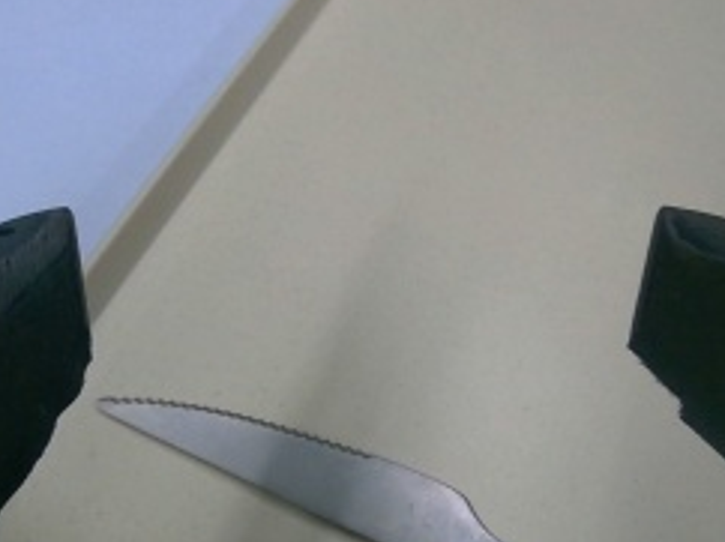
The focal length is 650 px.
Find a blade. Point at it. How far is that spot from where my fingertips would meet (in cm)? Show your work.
Where the fingertips would meet: at (372, 275), depth ≈ 11.2 cm
Blade: at (343, 483), depth ≈ 16.9 cm
Forward = object depth - fingertip depth = 16.9 - 11.2 = 5.7 cm
Right of the fingertips ≈ -0.3 cm
Down from the fingertips ≈ 5.5 cm
Total distance = √(forward² + right² + down²) = √(5.7² + (-0.3)² + 5.5²) = 7.9 cm
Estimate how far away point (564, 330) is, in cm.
19.8
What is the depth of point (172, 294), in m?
0.187
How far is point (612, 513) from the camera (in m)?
0.175
